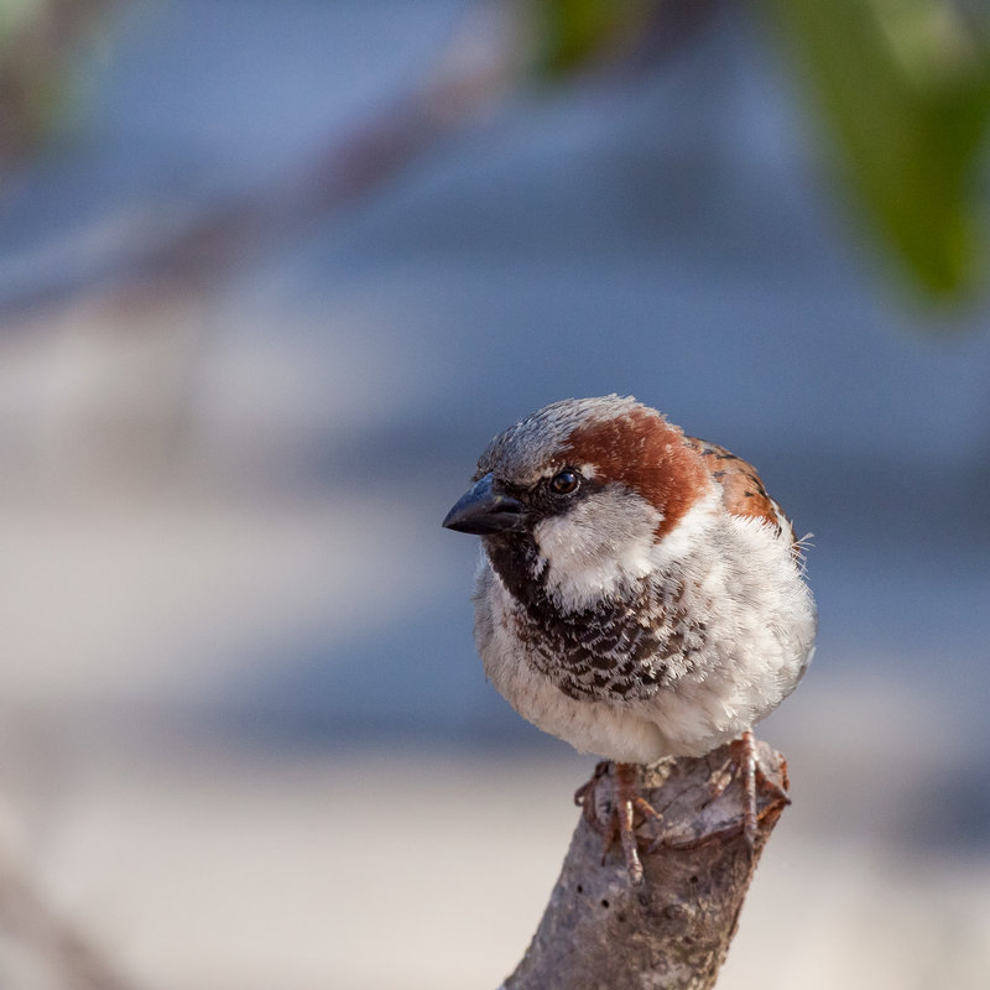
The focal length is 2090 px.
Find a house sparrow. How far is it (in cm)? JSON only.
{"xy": [632, 592], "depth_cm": 30.1}
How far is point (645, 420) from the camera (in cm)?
28.7
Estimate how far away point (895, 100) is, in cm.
27.8
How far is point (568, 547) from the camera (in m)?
0.294
